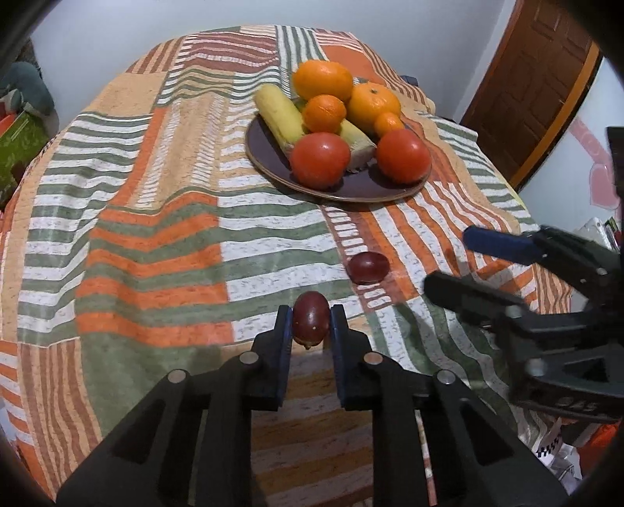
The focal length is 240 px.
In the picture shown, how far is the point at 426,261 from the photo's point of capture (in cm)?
16.0

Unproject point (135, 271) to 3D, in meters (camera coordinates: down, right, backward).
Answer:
(0.013, -0.121, -0.131)

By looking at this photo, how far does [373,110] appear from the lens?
8.48 inches

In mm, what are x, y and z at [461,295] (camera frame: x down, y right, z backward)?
(19, 67, -92)

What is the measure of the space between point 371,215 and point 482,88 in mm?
2247

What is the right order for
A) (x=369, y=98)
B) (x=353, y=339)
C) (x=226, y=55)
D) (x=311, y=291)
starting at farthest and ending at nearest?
1. (x=226, y=55)
2. (x=369, y=98)
3. (x=311, y=291)
4. (x=353, y=339)

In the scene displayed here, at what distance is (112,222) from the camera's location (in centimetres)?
14.2

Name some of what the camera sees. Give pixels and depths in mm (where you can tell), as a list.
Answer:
- striped cloth (156, 218): 160 mm
- dark plate (273, 172): 188 mm
- brown door (527, 90)
- small dark red grape (310, 321): 115 mm

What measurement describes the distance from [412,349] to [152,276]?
0.559 feet

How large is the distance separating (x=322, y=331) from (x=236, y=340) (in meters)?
0.05

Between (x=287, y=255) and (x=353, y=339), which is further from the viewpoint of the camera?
(x=287, y=255)

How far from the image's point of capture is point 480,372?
107 millimetres

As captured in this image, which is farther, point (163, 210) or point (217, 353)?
point (163, 210)

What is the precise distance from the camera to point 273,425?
0.295ft

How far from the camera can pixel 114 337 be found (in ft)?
0.29

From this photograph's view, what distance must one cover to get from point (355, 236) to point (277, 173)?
0.271 ft

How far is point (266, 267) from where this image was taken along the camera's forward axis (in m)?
0.14

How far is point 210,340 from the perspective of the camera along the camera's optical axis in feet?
0.39
